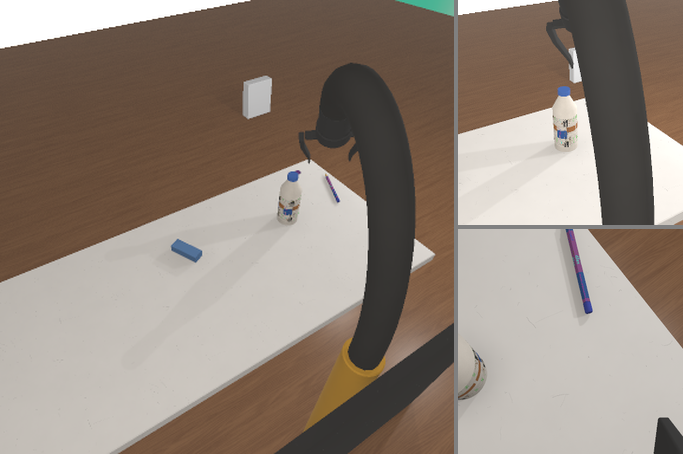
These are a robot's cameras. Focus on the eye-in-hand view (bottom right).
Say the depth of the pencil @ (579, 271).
roughly 0.388 meters
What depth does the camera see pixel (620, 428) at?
roughly 0.364 meters
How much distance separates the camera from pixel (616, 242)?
roughly 1.203 meters
